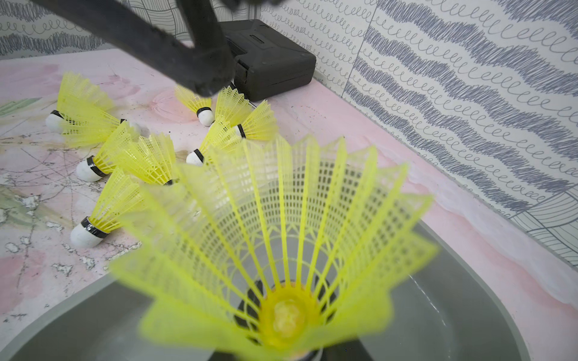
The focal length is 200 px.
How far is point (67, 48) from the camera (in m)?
0.436
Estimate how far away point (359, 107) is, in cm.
50.8
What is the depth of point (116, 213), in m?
0.206
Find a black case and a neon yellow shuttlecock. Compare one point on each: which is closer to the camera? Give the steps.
Black case: pixel (275, 65), depth ≈ 40.1 cm
Neon yellow shuttlecock: pixel (121, 197), depth ≈ 20.5 cm
Comparison: 20.5 < 40.1
Closer to the camera: neon yellow shuttlecock
